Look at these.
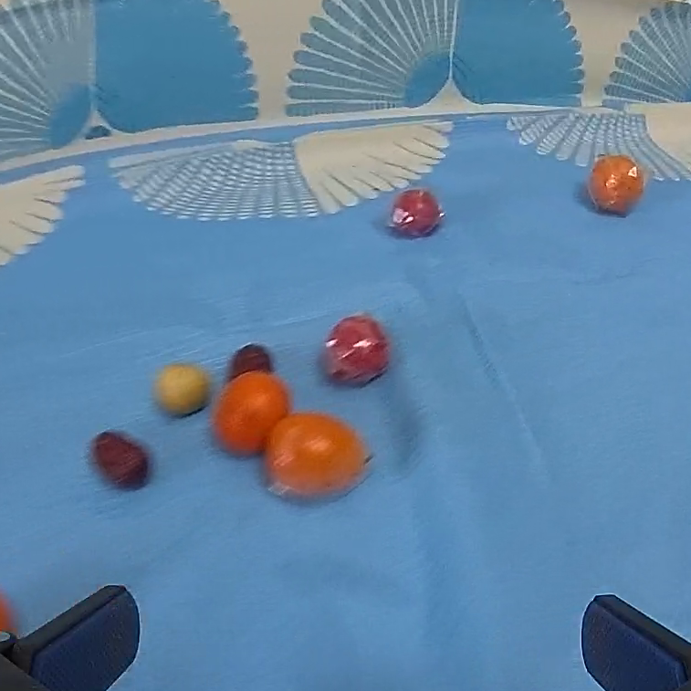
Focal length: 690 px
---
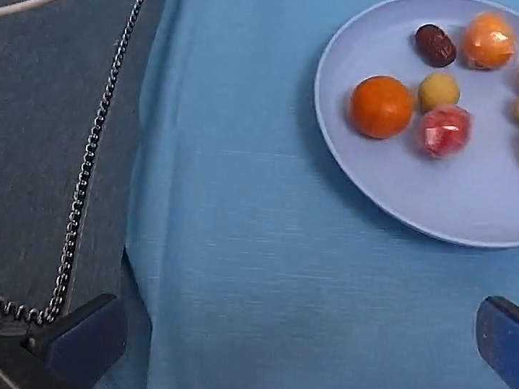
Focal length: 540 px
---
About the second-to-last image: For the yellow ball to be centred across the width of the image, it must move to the right.
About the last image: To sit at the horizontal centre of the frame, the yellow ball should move left.
